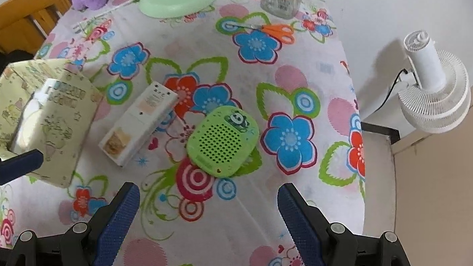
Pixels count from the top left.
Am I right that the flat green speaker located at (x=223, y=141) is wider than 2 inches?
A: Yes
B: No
A
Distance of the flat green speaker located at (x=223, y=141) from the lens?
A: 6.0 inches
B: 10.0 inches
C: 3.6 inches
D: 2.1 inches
B
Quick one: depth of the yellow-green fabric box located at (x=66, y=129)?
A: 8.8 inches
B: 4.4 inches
A
